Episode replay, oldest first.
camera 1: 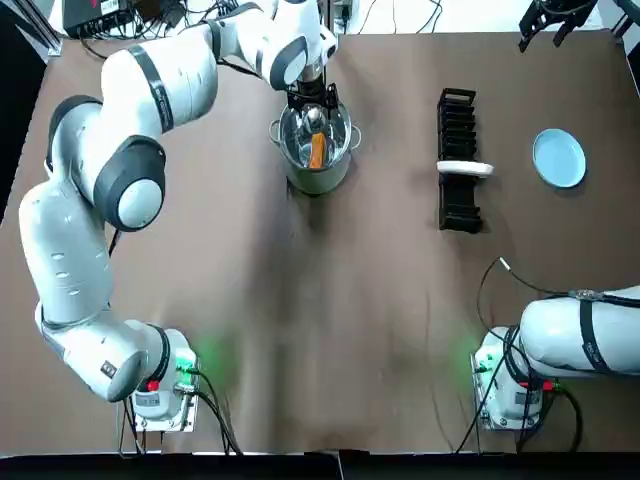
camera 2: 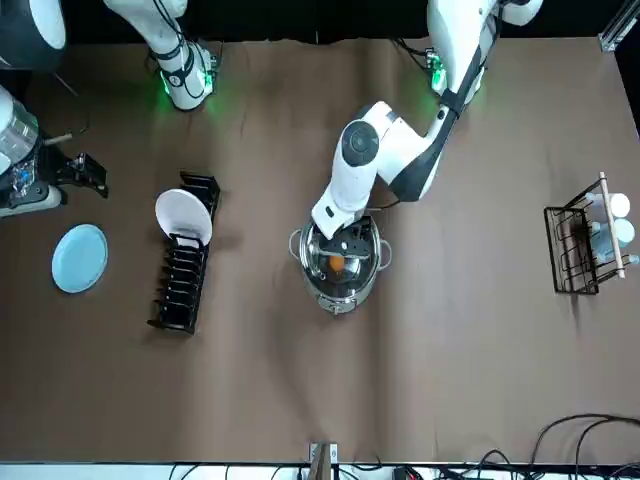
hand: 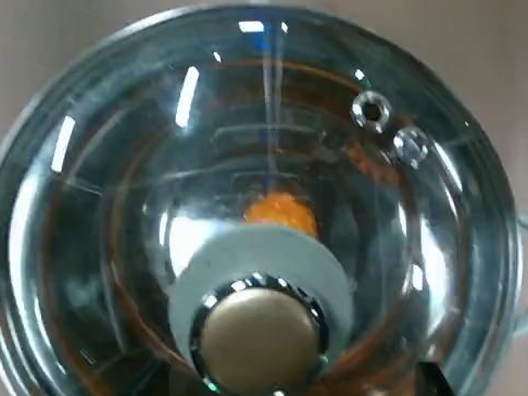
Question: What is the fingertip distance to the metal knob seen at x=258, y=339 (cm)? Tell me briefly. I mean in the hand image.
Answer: Around 3.8 centimetres, I'd say.

